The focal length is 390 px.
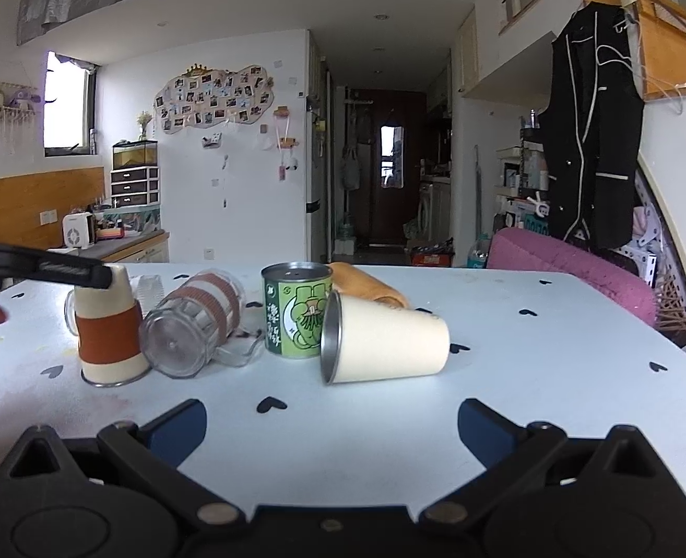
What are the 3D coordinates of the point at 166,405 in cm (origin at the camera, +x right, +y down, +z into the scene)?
(-14.8, 10.4, 28.9)

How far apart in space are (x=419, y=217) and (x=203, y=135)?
2.494 metres

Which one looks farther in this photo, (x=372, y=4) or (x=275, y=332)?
(x=372, y=4)

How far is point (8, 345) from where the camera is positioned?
1.192 ft

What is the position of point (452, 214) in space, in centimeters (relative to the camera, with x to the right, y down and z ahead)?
(77.4, -46.3, 266.1)

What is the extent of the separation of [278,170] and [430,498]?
2545 millimetres

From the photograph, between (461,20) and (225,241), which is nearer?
(461,20)

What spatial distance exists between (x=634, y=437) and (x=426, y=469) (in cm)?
18.4

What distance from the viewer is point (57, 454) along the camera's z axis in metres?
0.060

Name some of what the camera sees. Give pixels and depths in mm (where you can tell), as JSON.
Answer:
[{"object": "cream steel-lined cup", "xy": [385, 338], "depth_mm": 311}, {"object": "brown band", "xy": [206, 298]}, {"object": "orange cup", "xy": [366, 286], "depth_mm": 393}, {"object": "green tin", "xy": [297, 309], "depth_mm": 368}]

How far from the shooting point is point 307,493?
0.208 meters

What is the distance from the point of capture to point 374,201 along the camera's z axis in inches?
177.21

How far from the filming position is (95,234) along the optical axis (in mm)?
2197

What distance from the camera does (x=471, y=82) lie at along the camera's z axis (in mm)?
2006

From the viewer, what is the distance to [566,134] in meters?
0.900

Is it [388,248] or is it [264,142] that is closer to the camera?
[264,142]

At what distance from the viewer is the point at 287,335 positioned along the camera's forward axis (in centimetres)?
37.6

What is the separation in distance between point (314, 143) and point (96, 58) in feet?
6.110
